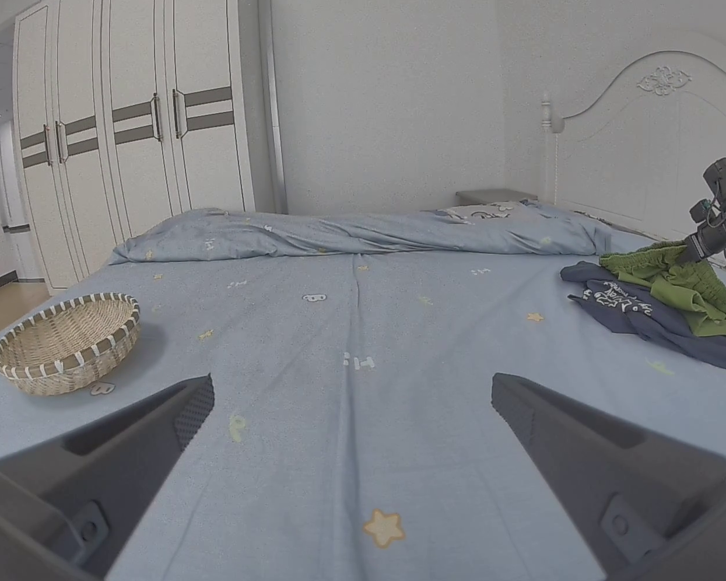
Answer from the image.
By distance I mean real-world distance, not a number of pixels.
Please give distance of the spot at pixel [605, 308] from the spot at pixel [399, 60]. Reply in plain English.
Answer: The straight-line distance between the spot at pixel [605, 308] and the spot at pixel [399, 60] is 182 cm.
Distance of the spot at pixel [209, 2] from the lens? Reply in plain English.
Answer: Seen from the camera, the spot at pixel [209, 2] lies at a depth of 90 cm.
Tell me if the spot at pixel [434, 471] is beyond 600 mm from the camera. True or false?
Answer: false
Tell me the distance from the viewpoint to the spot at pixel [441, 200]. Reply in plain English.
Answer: From the viewpoint of this photo, the spot at pixel [441, 200] is 193 cm away.
